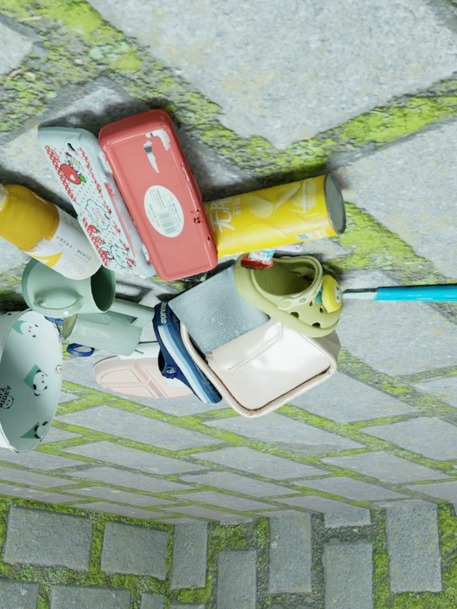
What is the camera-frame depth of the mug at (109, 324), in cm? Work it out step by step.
Edges: (63, 320), (140, 340)
Physical size across the line of sight ≈ 11.9 cm
Size in pixels = √((140 - 63)² + (340 - 320)²) = 80 px
Focal length ≈ 780 px
Depth = focal length × physical size / size in pixels = 780 × 11.9 / 80 = 116.0 cm
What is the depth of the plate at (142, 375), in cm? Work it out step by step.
Edges: (97, 381), (182, 382)
Physical size across the line of sight ≈ 16.8 cm
Size in pixels = √((182 - 97)² + (382 - 381)²) = 85 px
Depth = focal length × physical size / size in pixels = 780 × 16.8 / 85 = 154.2 cm
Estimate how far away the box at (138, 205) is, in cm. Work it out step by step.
Edges: (107, 125), (171, 281)
Physical size across the line of sight ≈ 18.0 cm
Size in pixels = √((171 - 107)² + (281 - 125)²) = 169 px
Depth = focal length × physical size / size in pixels = 780 × 18.0 / 169 = 83.1 cm
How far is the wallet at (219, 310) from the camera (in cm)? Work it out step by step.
Edges: (200, 351), (266, 314)
Physical size across the line of sight ≈ 10.6 cm
Size in pixels = √((266 - 200)² + (351 - 314)²) = 76 px
Depth = focal length × physical size / size in pixels = 780 × 10.6 / 76 = 108.8 cm
